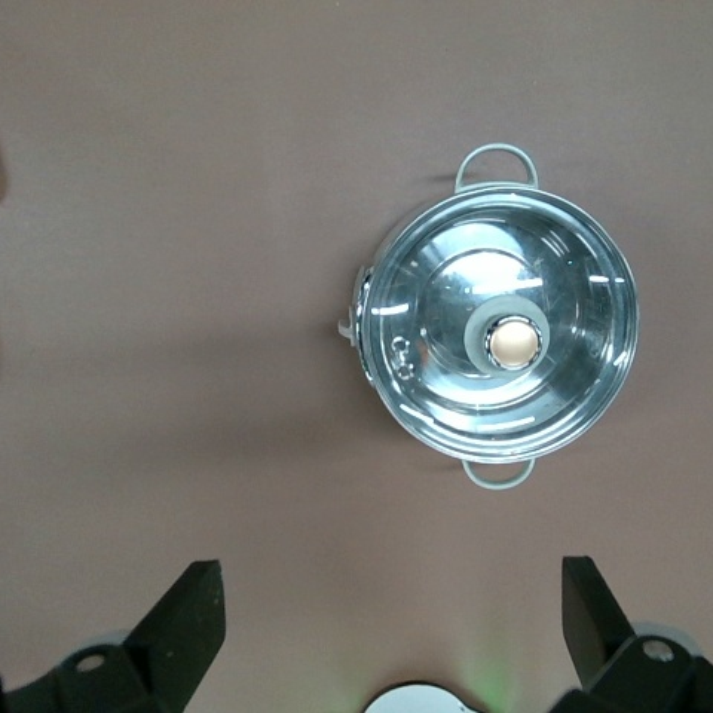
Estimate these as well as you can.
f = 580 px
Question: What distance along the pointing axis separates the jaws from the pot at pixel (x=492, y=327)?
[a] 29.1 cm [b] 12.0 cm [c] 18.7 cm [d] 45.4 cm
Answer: a

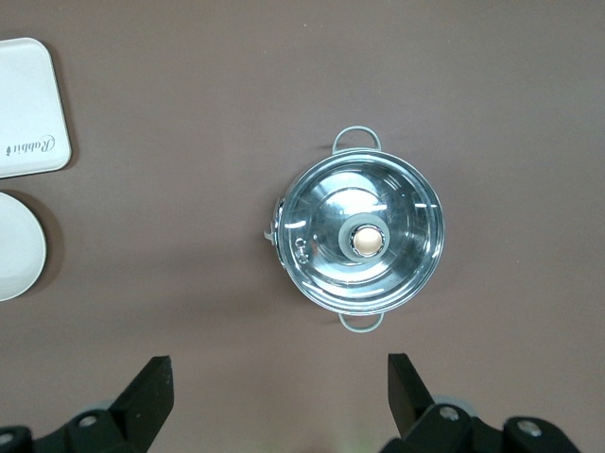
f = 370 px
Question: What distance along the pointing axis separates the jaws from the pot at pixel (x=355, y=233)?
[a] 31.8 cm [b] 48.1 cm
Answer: a

